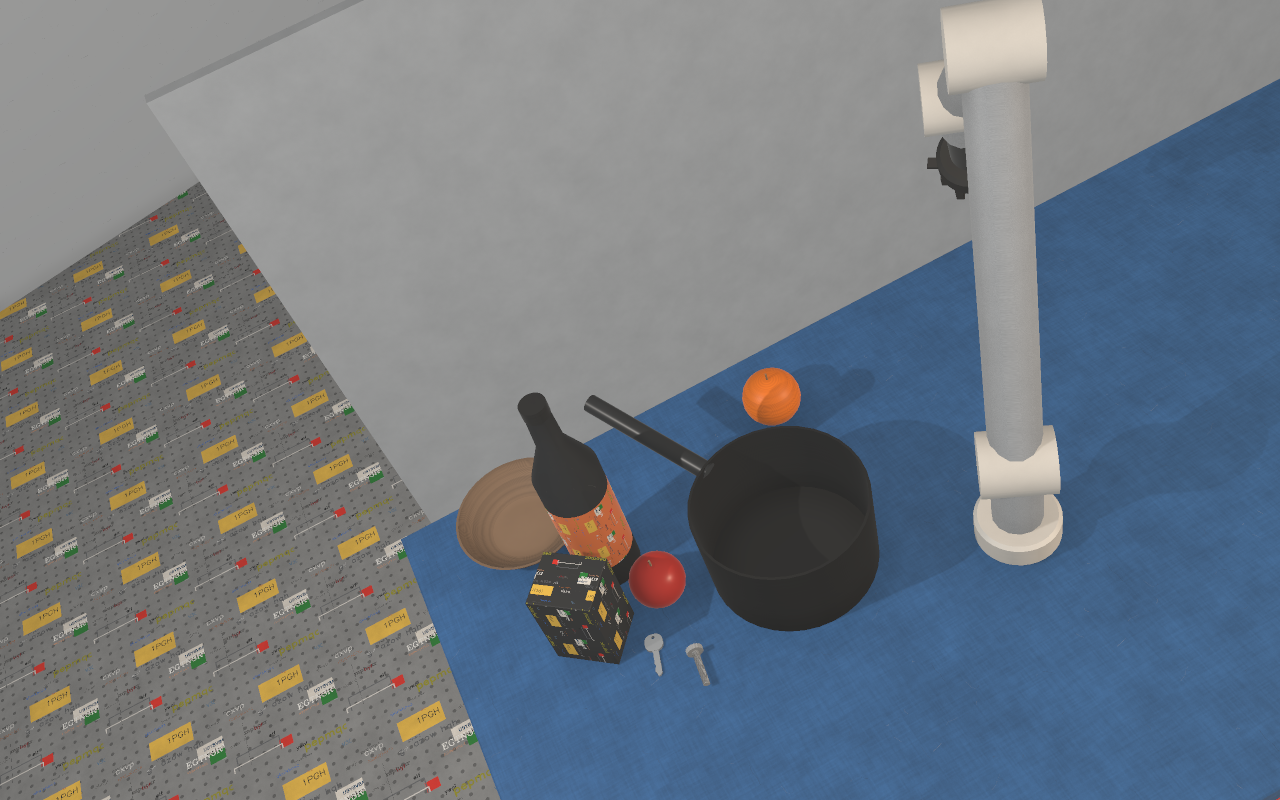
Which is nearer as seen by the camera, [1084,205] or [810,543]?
[810,543]

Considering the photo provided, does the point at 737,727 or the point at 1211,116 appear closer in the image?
the point at 737,727

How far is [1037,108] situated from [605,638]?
1266 mm

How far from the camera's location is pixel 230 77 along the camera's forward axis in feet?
4.71

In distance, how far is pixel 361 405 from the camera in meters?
1.85

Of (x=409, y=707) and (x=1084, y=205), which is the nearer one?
(x=1084, y=205)

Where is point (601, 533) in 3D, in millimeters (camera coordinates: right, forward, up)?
(-43, 1339, -148)

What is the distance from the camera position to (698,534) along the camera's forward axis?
4.403ft

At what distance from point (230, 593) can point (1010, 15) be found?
84.70 inches

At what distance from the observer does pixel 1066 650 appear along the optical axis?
1.23 metres

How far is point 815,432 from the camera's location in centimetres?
134.4

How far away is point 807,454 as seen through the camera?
1.38 m

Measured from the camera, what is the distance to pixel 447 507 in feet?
6.79

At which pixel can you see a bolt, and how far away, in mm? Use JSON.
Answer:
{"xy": [696, 654], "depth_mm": 1319}

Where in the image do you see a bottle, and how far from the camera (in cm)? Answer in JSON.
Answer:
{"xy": [577, 492], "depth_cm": 127.8}

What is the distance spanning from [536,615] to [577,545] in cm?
9.5

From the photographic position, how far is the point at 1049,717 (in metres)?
1.19

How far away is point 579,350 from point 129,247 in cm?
214.0

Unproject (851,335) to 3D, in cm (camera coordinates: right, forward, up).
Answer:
(27.6, 157.2, 8.4)
